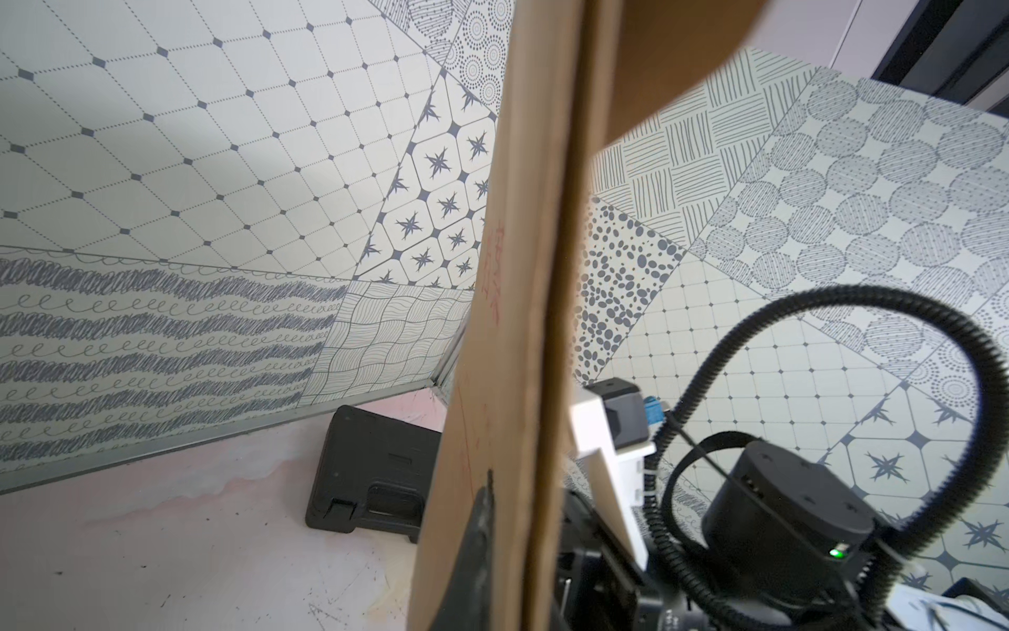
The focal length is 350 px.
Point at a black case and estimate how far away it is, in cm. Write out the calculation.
Location: (376, 463)
Edges: (361, 527), (386, 417)
Apparent size = √((386 - 361)² + (527 - 417)²) = 113 px
Actual size ≈ 17.7 cm
Distance from the camera = focal length · actual size / apparent size = 350 · 17.7 / 113 = 54.8 cm
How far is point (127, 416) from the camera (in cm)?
46.2
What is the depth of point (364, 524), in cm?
52.1
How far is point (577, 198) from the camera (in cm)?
6.6
